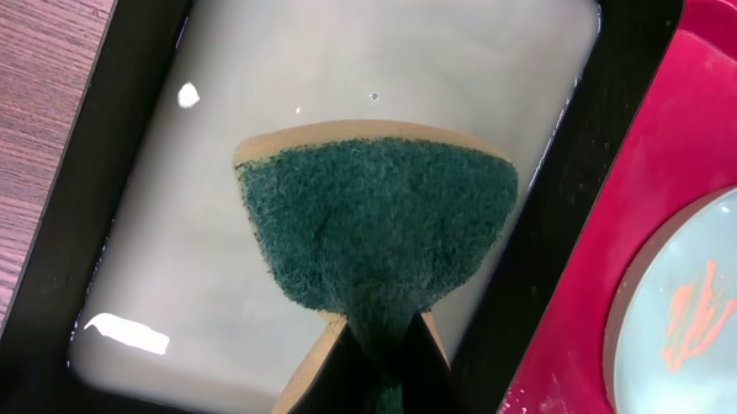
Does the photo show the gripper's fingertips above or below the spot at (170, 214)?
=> In the photo, the gripper's fingertips are below the spot at (170, 214).
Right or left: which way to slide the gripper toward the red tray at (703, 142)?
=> Hmm, right.
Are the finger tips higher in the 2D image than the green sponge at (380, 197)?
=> No.
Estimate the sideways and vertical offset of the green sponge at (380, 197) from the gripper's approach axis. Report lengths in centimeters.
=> The gripper should go 0.1 cm left and 3.2 cm up.
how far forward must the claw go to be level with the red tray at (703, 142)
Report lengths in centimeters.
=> Roughly 13.5 cm.
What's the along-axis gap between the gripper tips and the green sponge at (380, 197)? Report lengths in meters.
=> Looks like 0.008 m.
